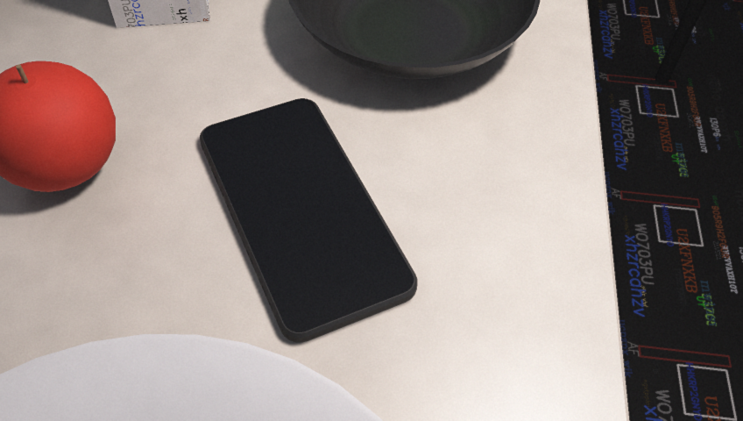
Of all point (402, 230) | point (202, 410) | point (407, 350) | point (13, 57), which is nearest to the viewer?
point (202, 410)

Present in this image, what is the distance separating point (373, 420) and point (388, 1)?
0.307 metres

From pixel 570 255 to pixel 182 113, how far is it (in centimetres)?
24.1

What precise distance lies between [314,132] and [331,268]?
9.4 centimetres

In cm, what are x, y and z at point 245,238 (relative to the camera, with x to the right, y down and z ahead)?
(-6.5, 1.4, 37.9)

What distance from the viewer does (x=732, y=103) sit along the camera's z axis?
146.9cm

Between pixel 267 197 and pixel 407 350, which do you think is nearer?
pixel 407 350

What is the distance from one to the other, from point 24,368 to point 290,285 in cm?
12.3

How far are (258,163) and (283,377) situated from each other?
0.449ft

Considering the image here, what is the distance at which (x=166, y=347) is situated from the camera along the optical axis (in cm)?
32.4

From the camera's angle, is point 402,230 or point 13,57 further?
point 13,57

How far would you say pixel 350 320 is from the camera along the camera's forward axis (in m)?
0.355

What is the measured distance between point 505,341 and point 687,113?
125.5 cm

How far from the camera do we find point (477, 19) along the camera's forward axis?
49.3 centimetres

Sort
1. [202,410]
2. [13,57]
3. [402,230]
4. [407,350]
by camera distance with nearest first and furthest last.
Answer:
[202,410], [407,350], [402,230], [13,57]

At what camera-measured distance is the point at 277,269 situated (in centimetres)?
36.8

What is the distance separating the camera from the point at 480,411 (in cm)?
33.4

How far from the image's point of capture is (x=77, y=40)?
48.0 cm

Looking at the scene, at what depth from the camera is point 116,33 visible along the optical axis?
1.591 ft

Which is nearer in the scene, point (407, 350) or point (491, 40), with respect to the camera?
point (407, 350)

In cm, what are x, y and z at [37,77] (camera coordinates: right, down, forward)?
(-16.7, -6.6, 36.7)

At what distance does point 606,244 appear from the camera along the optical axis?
39.2 centimetres

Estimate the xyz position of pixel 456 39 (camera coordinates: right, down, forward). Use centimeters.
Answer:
(5.6, -11.2, 48.4)
